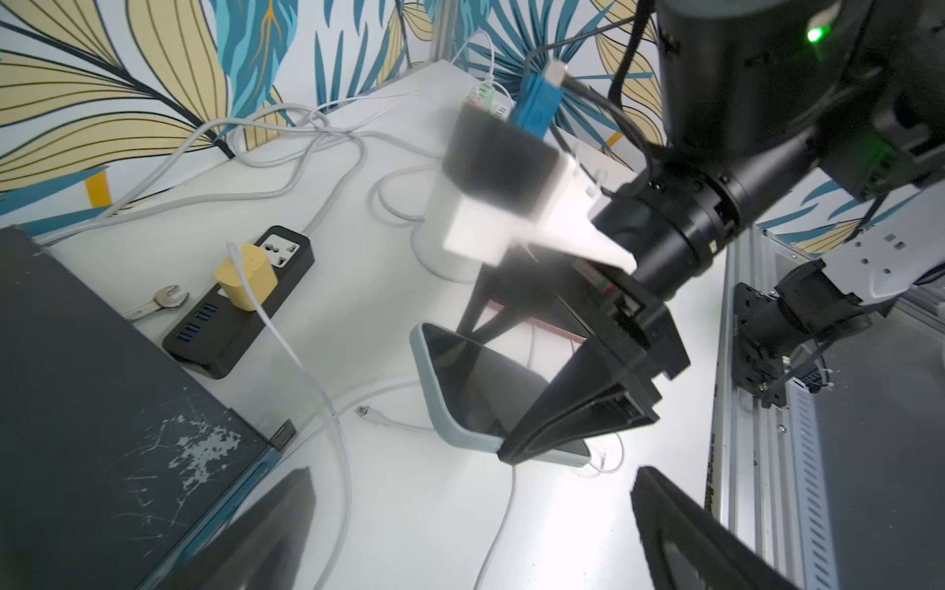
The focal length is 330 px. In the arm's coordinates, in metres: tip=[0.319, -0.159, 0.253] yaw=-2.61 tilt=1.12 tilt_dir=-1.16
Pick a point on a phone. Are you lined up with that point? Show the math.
Phone: pixel (480, 390)
Going straight down, the gripper lands at: (406, 531)
Gap right in the image ≈ 0.023 m
Gap up in the image ≈ 0.055 m
Image right, in the arm's axes = (cos(yaw), sin(yaw)) = (cos(-2.61), sin(-2.61)) = (-0.862, -0.507)
Image up, in the arm's axes = (-sin(yaw), cos(yaw)) = (0.507, -0.862)
Move = gap right × image right + gap up × image up = 0.023 × (-0.862, -0.507) + 0.055 × (0.507, -0.862) = (0.008, -0.059) m
Target = tip + move = (0.319, -0.159) + (0.008, -0.059) = (0.327, -0.218) m
Length of the move = √(0.008² + (-0.059)²) = 0.060 m
Lined up (within 0.02 m)? 0.060 ≥ 0.02, so no
